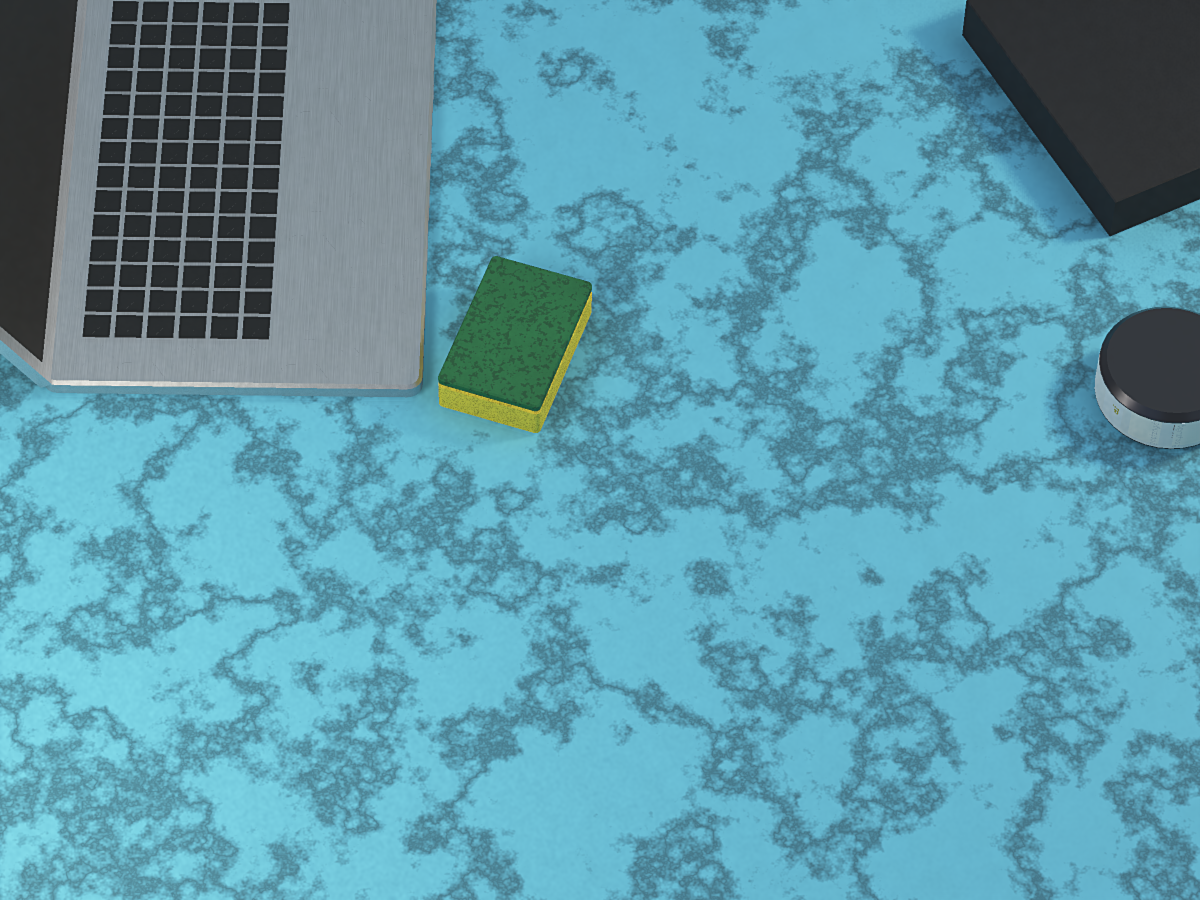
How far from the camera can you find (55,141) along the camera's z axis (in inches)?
107.63

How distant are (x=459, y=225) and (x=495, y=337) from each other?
0.371 ft

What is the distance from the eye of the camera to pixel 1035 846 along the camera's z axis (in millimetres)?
2487

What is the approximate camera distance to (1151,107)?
9.021 ft

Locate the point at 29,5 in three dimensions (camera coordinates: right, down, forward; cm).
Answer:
(-35.1, -27.3, 275.4)

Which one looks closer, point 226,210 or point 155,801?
point 155,801

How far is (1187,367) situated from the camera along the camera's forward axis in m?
2.63

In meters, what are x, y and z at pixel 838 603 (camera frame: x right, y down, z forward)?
(0.137, 0.088, 2.578)

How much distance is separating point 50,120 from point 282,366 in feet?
0.74

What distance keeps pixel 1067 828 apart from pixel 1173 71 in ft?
1.74

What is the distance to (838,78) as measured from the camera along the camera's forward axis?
2805 mm

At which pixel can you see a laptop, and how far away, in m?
(216, 195), 2.731 m

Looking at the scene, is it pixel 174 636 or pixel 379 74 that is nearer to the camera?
pixel 174 636

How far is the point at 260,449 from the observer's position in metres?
2.64

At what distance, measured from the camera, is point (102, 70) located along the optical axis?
278.7 cm

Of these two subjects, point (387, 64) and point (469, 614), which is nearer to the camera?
point (469, 614)

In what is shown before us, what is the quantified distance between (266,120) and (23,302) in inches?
8.39

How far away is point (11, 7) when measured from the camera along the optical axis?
273.5 centimetres
